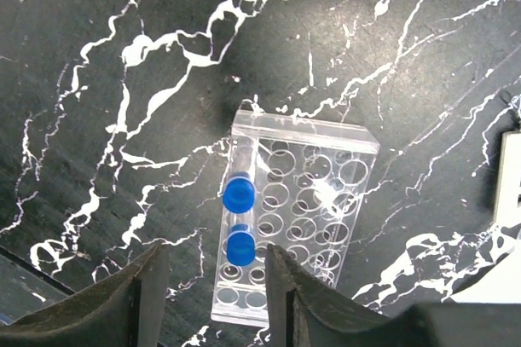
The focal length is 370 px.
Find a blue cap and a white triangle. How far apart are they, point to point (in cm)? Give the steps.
Blue cap: pixel (240, 192), depth ≈ 14.7 cm
White triangle: pixel (513, 212), depth ≈ 22.2 cm
Offset across the image ≈ 16.8 cm
Depth offset = 22.2 − 14.7 = 7.5 cm
Total distance = √(offset across the image² + depth offset²) = √(16.8² + 7.5²) = 18.4 cm
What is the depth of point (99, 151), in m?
0.236
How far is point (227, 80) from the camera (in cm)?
20.9
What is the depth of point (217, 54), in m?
0.203
